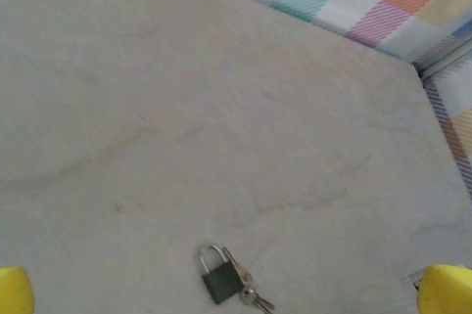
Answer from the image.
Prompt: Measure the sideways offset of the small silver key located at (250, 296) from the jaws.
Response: Right by 26 millimetres.

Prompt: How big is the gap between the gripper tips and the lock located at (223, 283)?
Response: 264 millimetres.

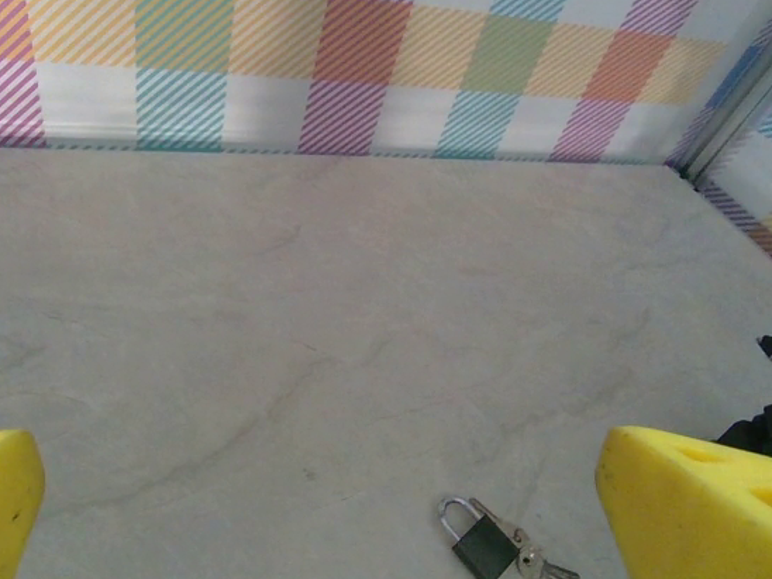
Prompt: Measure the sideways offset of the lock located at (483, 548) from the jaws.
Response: Right by 100 millimetres.

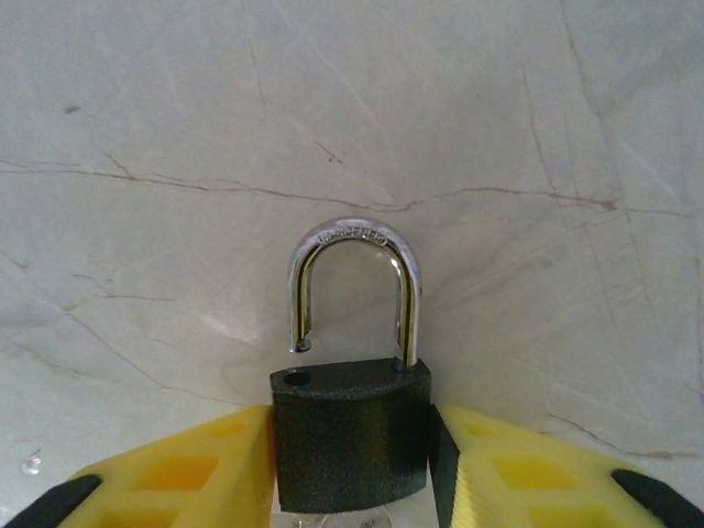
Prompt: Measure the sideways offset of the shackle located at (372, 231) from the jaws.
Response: Right by 3 millimetres.

